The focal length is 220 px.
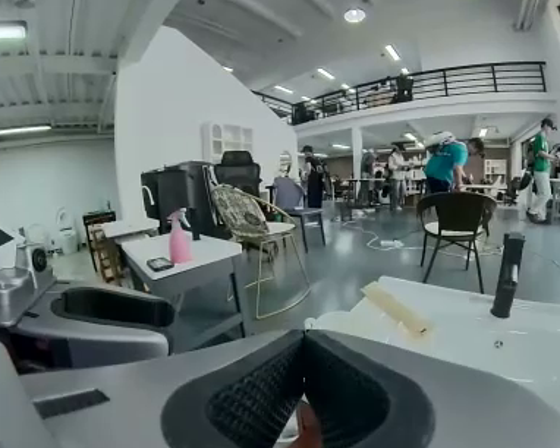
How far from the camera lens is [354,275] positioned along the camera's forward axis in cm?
166.2

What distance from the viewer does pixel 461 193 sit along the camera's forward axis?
3.299 ft

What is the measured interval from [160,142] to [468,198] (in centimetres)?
350.6

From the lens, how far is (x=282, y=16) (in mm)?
4100

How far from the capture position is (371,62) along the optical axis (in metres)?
4.69

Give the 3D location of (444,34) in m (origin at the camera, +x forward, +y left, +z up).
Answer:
(3.244, -3.583, 4.350)

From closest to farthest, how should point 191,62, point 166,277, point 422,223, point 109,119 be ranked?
1. point 166,277
2. point 422,223
3. point 191,62
4. point 109,119

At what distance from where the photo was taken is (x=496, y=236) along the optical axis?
197.3cm

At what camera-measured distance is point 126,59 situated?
2028 mm

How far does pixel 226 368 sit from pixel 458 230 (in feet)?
5.02

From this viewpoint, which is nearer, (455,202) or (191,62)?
(455,202)

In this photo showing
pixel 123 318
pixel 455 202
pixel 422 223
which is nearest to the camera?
pixel 123 318

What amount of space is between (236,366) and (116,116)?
122.62 inches

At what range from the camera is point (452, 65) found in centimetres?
354.1

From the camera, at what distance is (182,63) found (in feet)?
9.96

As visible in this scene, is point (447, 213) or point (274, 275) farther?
point (274, 275)

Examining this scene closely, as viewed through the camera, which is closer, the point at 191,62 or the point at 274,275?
the point at 274,275

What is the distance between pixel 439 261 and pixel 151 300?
2.13 m

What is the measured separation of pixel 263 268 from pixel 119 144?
2.19m

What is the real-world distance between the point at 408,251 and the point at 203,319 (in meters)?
1.94

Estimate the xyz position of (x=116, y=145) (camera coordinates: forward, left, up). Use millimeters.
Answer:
(2227, 1902, 889)

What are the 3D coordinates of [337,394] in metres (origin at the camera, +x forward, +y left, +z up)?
(0.071, -0.021, -0.066)

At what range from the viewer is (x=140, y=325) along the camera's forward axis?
128 mm
